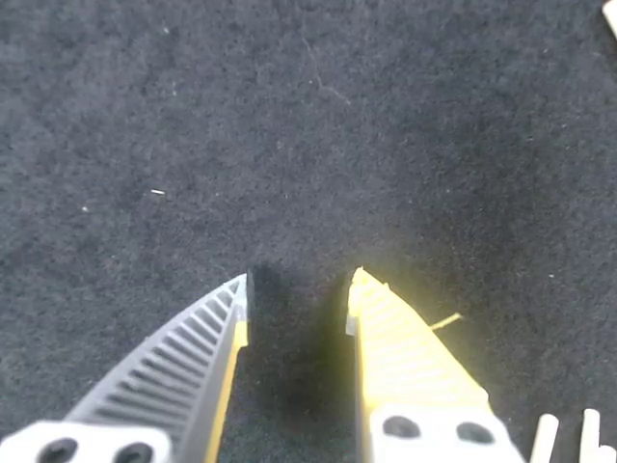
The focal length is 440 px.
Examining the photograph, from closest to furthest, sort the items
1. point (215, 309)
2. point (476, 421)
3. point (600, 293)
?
point (476, 421) < point (215, 309) < point (600, 293)

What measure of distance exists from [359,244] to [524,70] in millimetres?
64

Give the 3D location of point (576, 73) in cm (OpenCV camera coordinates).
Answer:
(7.6, -4.2, 12.0)

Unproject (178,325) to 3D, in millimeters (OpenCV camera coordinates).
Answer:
(-27, 22, 99)

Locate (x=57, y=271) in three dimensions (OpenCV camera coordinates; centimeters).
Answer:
(-6.4, 1.2, 11.7)

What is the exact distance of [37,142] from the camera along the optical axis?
0.355 ft

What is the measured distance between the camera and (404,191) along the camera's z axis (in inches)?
4.84

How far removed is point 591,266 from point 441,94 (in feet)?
0.244

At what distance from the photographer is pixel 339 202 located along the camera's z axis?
4.78 inches

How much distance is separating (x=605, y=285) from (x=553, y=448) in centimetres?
6.1

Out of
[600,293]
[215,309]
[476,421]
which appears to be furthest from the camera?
[600,293]

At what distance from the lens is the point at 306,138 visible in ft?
0.379

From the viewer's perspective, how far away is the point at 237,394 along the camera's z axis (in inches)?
5.25

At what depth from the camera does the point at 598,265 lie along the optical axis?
137 millimetres

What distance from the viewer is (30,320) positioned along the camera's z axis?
0.393ft

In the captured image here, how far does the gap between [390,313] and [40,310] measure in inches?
3.66

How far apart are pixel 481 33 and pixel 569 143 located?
0.136 ft

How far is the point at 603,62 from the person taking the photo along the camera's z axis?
12.0 centimetres

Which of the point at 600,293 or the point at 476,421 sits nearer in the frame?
the point at 476,421

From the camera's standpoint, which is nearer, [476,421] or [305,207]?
[476,421]

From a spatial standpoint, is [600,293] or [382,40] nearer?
[382,40]

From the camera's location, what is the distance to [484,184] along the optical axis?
12.6 cm

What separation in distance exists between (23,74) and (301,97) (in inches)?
2.61
